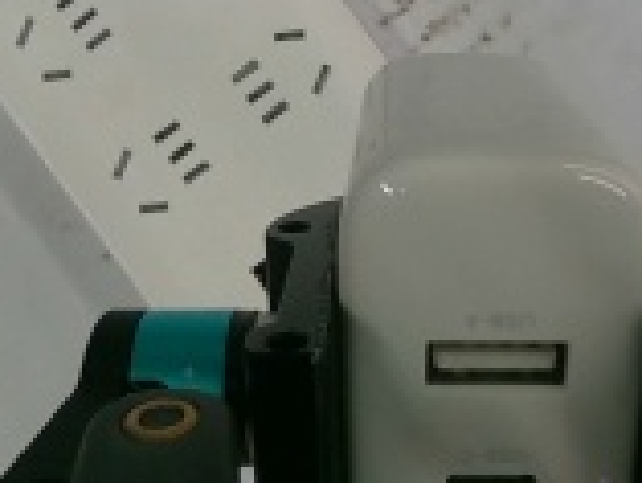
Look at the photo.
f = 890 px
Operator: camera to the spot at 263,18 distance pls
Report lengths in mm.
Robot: ~221 mm.
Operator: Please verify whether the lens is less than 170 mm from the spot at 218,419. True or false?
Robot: True.
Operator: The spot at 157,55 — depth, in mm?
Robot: ~225 mm.
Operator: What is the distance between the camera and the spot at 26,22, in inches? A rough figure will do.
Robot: ~9 in.
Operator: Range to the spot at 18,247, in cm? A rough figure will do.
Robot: ~26 cm.
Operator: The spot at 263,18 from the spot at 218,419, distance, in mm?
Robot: ~165 mm.
